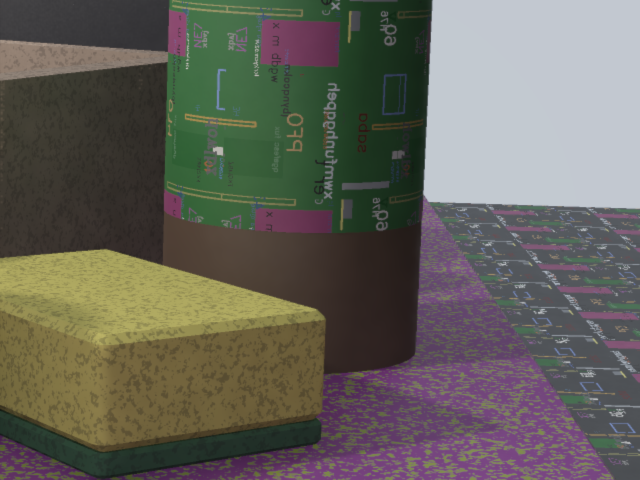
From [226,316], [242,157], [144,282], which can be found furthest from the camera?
[242,157]

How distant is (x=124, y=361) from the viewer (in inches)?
18.12

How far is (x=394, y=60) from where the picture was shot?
0.571 metres

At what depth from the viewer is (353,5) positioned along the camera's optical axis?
56.1cm

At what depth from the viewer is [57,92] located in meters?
0.634

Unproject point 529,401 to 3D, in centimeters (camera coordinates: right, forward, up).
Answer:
(5.6, 55.3, -4.3)

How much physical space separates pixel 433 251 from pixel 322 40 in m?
0.242

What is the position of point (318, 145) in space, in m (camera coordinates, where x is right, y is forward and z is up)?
(0.000, 0.564, 0.026)

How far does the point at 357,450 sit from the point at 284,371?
2.7 cm

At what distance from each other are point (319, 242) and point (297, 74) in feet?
0.154

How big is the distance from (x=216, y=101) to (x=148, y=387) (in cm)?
12.6

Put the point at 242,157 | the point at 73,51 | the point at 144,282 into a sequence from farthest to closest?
1. the point at 73,51
2. the point at 242,157
3. the point at 144,282

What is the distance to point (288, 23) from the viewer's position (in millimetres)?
559

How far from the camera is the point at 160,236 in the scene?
2.317ft

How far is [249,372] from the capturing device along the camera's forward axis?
48.3 cm

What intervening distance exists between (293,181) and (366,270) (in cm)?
3.4

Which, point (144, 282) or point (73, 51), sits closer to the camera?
point (144, 282)

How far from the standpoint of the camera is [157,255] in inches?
27.78

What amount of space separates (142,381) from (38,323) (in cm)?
3.1

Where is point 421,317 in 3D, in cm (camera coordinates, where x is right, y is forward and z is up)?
(3.3, 66.1, -2.5)

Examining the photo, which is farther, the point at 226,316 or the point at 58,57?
the point at 58,57

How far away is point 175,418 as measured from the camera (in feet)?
1.547
